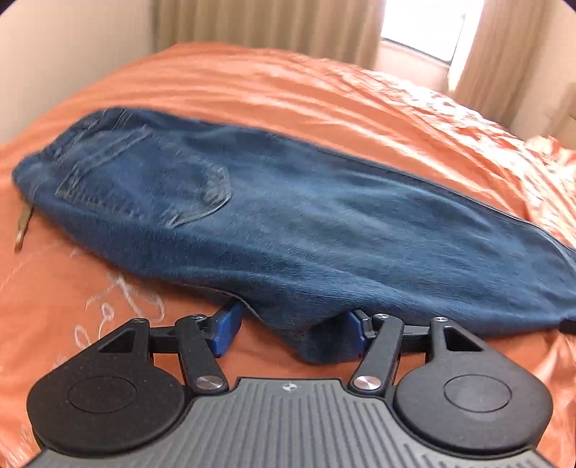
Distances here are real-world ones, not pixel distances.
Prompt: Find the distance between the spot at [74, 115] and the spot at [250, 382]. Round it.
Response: Around 52 cm

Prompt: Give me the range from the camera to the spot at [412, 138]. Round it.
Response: Around 46 cm

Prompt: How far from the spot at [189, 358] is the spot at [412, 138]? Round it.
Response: Around 53 cm

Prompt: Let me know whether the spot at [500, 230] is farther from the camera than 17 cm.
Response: Yes

